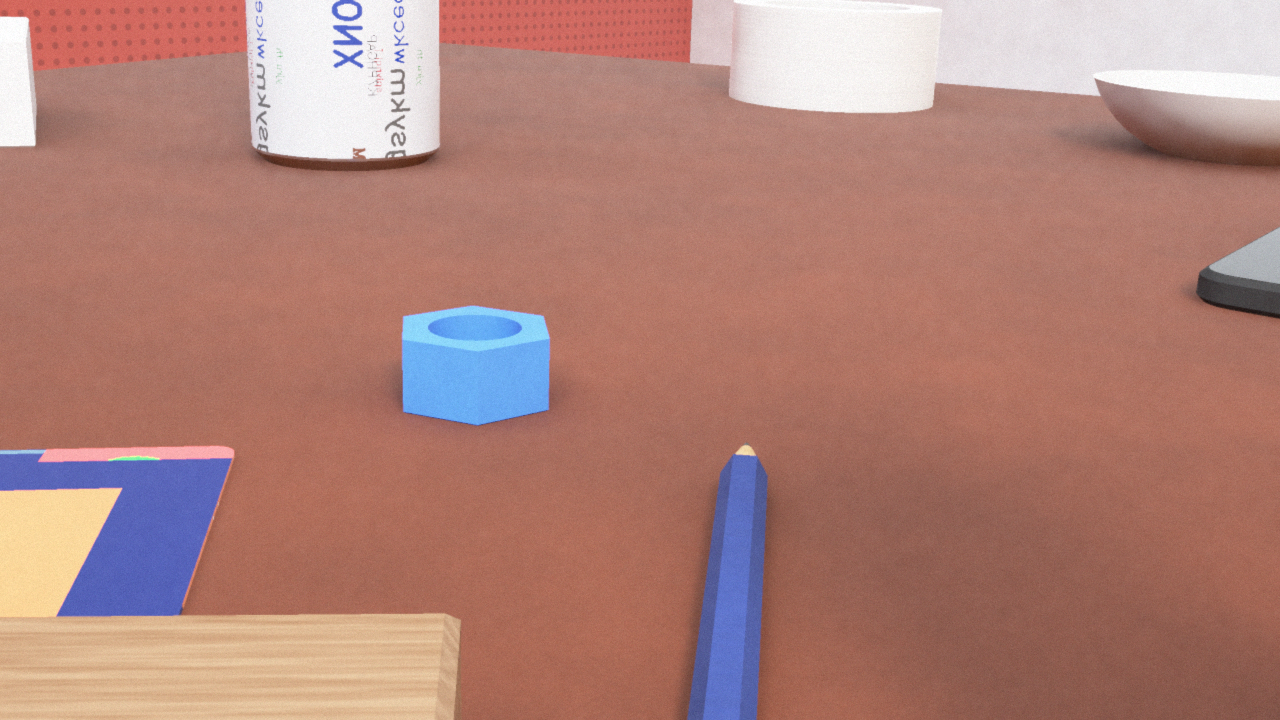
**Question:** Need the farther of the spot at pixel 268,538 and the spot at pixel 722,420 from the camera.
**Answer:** the spot at pixel 722,420

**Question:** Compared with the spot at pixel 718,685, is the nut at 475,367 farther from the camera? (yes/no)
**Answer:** Yes

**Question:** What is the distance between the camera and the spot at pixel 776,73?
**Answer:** 691 mm or so.

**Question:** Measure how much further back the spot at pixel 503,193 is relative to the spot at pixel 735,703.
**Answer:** by 304 mm

